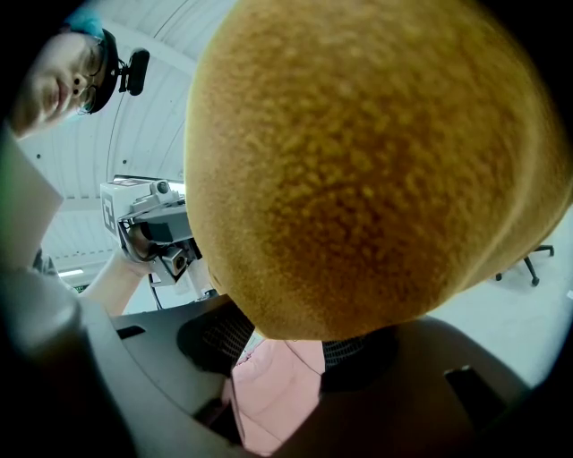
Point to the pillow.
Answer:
(358, 161)

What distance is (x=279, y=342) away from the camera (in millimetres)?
510

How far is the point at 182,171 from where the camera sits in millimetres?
1585

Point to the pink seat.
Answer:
[268,394]

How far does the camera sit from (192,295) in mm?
4310

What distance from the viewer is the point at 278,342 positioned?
20.00 inches

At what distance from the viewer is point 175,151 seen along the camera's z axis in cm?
127.0

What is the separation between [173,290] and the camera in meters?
3.79
